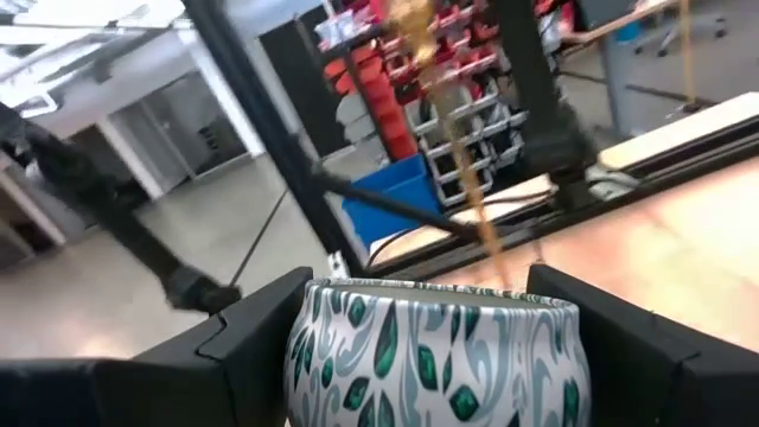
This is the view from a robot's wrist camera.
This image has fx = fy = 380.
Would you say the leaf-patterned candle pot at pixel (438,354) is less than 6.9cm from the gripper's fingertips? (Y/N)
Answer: Y.
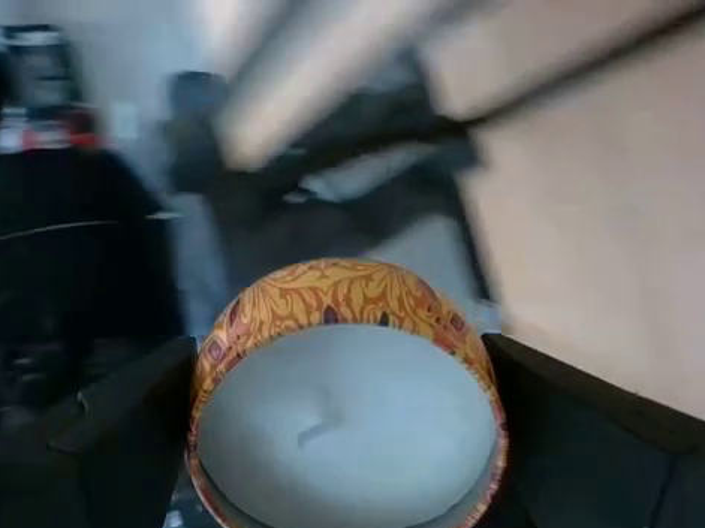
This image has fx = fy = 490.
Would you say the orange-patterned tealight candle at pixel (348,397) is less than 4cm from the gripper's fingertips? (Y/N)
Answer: Y.
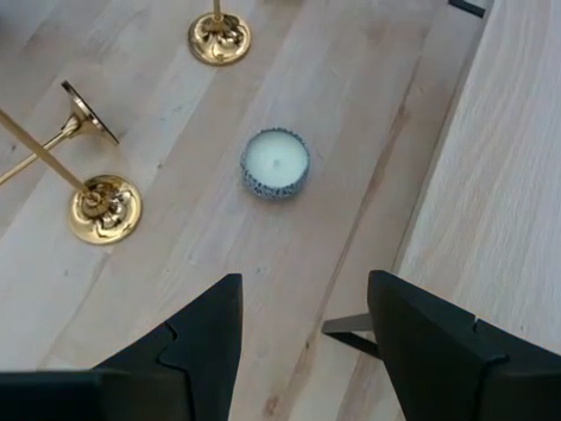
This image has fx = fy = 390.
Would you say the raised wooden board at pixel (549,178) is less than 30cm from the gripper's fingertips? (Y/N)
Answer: Y.
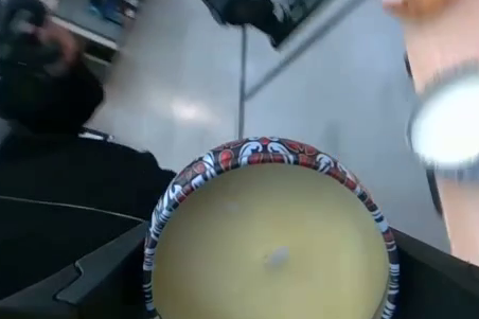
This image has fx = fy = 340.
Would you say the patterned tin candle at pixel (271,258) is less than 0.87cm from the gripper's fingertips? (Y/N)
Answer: N.
